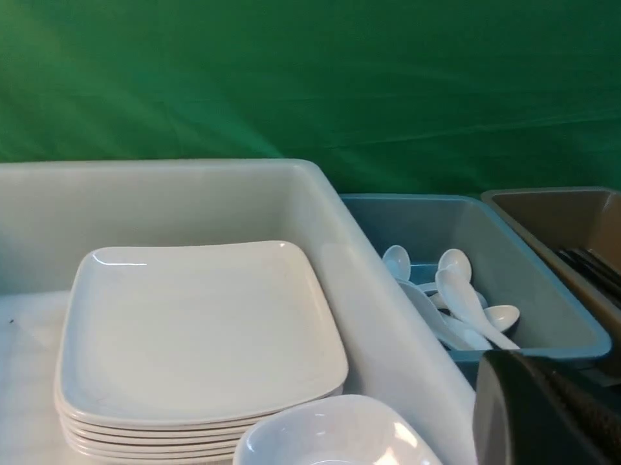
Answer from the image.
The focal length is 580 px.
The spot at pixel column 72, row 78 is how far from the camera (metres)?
The depth is 0.573 metres.

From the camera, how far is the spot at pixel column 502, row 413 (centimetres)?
It's about 9.3 centimetres away.

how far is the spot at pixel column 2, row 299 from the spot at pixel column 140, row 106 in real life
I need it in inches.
Straight line: 9.8 inches.

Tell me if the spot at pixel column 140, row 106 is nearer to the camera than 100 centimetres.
yes

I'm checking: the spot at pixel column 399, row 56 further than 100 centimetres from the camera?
no

